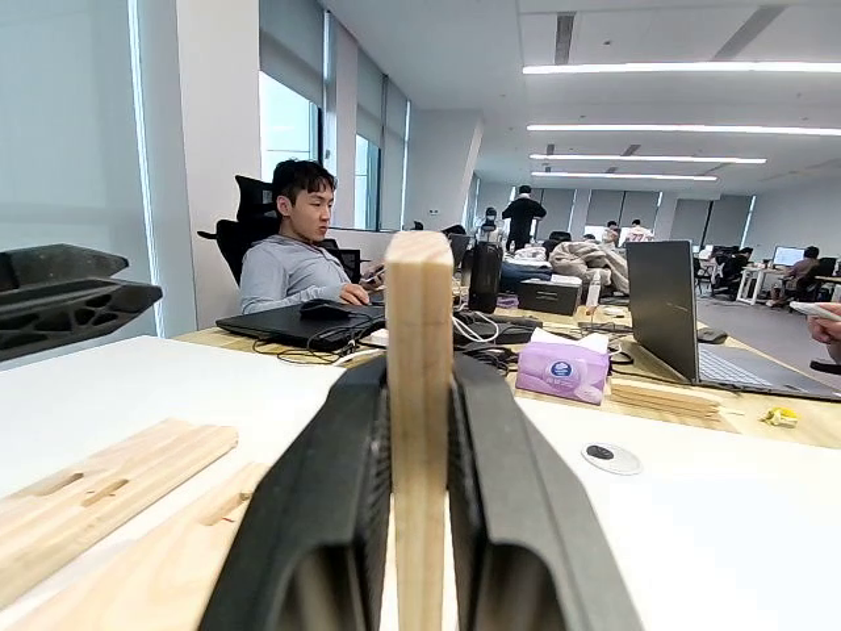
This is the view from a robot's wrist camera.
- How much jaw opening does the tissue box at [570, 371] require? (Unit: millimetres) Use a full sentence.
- A grasp on the tissue box at [570, 371] requires a jaw opening of about 75 mm.
